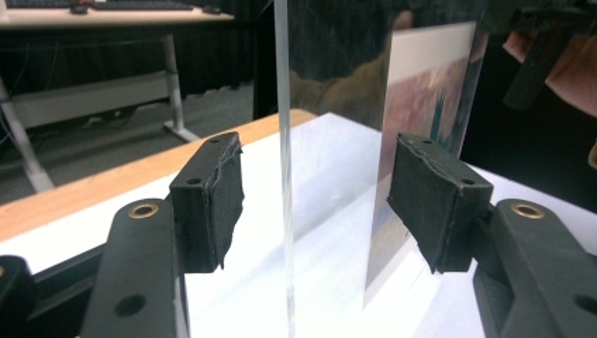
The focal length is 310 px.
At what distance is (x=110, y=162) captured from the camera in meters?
1.585

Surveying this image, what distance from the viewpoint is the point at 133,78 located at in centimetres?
162.3

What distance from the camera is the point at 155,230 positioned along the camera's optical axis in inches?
2.58

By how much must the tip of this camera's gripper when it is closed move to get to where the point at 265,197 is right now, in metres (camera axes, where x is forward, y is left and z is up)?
(0.312, 0.050, -0.044)

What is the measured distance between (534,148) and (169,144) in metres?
1.731

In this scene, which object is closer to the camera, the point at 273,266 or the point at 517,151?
the point at 273,266

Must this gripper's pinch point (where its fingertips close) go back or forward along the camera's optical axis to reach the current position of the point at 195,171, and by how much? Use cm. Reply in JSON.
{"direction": "back", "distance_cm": 2.4}

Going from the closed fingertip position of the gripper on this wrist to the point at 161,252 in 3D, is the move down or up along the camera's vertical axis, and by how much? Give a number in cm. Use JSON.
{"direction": "down", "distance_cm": 2.1}

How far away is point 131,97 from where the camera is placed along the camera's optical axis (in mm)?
1662

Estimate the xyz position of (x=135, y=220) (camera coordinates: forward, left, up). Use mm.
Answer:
(69, 37, -12)

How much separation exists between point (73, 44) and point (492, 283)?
199.6cm

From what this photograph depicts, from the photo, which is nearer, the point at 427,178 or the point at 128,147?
the point at 427,178

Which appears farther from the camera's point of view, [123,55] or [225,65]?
[225,65]

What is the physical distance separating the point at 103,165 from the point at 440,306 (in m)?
1.703

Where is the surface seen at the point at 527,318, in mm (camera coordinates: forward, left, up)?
(53, -40, -26)

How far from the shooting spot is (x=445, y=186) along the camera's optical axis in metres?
0.082

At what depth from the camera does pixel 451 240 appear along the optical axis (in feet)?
0.270

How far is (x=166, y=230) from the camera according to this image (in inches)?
2.58

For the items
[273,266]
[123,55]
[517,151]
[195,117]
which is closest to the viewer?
[273,266]

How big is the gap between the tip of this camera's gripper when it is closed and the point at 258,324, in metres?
0.215

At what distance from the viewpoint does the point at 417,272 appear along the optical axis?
332 mm

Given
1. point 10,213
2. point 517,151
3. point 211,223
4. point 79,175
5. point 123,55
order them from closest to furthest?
point 211,223, point 10,213, point 517,151, point 79,175, point 123,55

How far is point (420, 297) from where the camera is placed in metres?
0.304

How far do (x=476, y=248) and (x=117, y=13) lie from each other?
1.454 m

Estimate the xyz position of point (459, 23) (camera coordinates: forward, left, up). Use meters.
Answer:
(0.177, -0.094, 0.085)

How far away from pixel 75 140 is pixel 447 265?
83.30 inches

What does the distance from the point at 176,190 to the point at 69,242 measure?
1.090 feet
